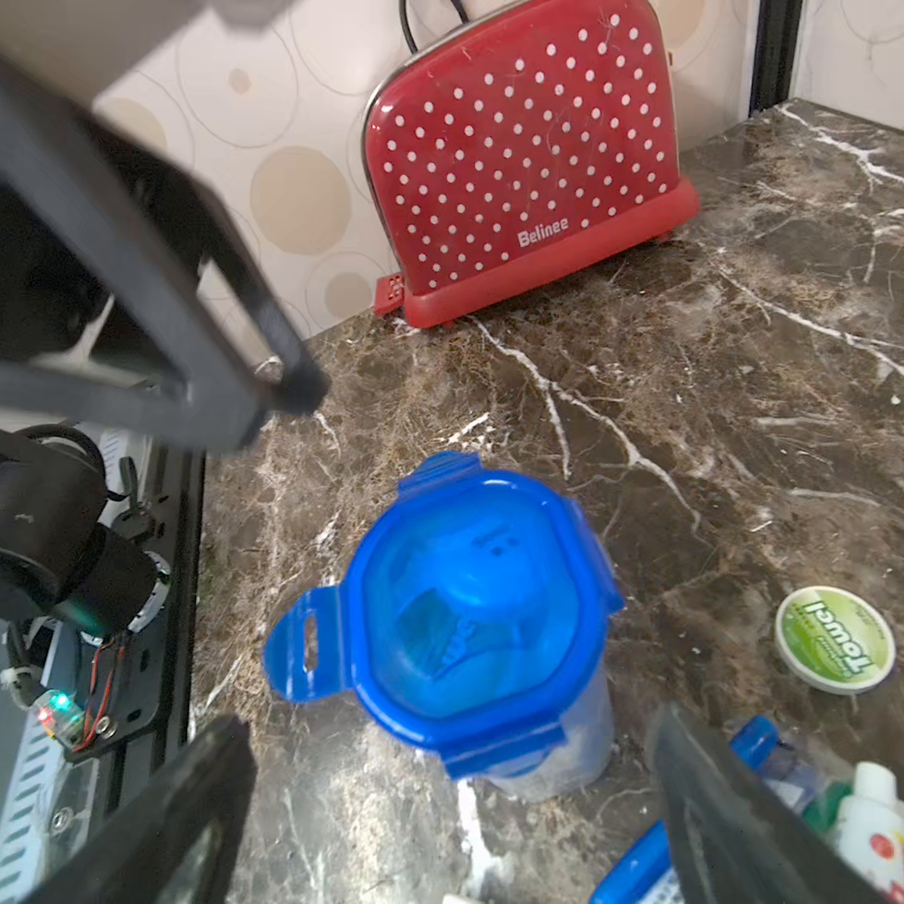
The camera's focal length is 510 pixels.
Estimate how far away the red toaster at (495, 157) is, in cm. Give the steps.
Real size ≈ 24.2 cm
Edges: (376, 204), (670, 89)
Apparent size = √((670 − 376)² + (204 − 89)²) = 316 px
Distance from the camera = focal length × real size ÷ apparent size = 510 × 24.2 ÷ 316 = 39.1 cm
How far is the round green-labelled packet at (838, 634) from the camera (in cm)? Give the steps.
Real size ≈ 4.8 cm
Edges: (798, 675), (869, 604)
Apparent size = √((869 − 798)² + (675 − 604)²) = 100 px
Distance from the camera = focal length × real size ÷ apparent size = 510 × 4.8 ÷ 100 = 24.5 cm
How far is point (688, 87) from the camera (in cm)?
58.1
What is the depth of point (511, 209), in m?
0.422
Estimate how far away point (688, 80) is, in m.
0.576
